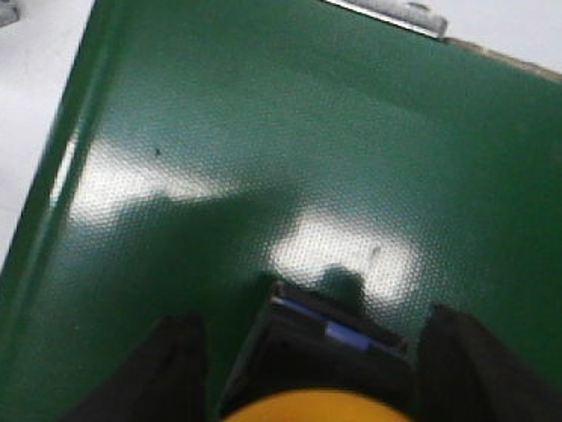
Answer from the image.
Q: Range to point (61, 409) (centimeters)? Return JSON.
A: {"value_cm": 16.3}
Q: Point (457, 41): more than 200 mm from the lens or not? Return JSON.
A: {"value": false}
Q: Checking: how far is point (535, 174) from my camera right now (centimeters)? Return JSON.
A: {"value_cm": 17.1}
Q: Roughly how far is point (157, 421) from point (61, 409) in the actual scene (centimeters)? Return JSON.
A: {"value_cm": 7.3}
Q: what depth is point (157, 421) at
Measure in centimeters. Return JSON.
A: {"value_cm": 9.8}
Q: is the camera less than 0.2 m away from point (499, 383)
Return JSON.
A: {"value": true}
